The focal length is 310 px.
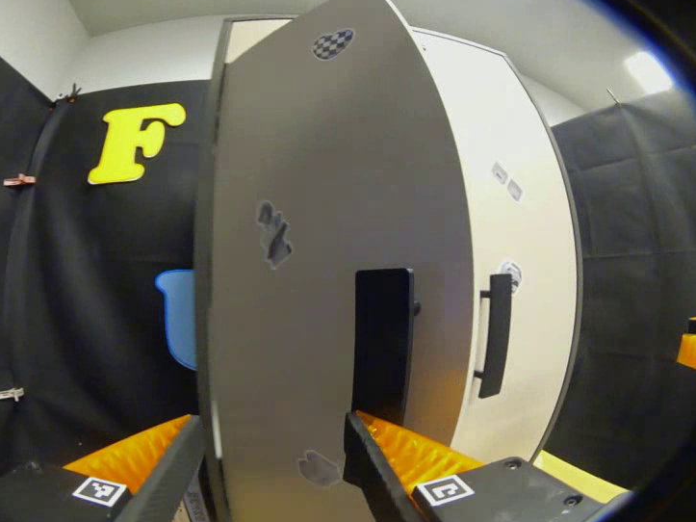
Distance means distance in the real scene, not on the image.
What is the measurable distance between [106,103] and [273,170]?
100.3cm

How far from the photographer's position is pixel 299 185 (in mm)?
236

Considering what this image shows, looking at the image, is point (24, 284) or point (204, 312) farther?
point (24, 284)

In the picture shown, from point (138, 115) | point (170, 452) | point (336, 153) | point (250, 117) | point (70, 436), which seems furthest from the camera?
point (138, 115)

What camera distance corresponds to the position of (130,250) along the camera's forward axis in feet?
2.226

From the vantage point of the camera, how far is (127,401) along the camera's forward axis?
61.2cm

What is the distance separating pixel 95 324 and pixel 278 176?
76.3 centimetres

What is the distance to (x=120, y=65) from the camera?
71.5 cm

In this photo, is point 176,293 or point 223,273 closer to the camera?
point 223,273

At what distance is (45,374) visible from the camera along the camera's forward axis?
1.597ft

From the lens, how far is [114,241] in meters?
0.662

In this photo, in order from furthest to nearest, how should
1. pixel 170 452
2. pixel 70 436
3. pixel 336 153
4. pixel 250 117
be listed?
pixel 70 436, pixel 250 117, pixel 336 153, pixel 170 452

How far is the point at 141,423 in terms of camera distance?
0.617m

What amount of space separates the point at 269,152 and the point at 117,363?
785 millimetres

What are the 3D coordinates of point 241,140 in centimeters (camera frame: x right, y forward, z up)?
(-10.6, 28.9, 14.8)

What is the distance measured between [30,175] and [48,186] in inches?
3.80

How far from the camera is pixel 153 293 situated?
2.266 ft

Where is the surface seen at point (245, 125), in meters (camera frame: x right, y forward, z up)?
(-0.100, 0.286, 0.166)

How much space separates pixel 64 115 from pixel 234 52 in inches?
35.16

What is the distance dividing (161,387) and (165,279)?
1.149 feet

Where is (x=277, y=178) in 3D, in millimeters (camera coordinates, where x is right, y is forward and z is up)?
(-58, 251, 81)

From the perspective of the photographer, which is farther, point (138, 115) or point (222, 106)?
point (138, 115)

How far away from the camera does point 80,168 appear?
63.1 cm
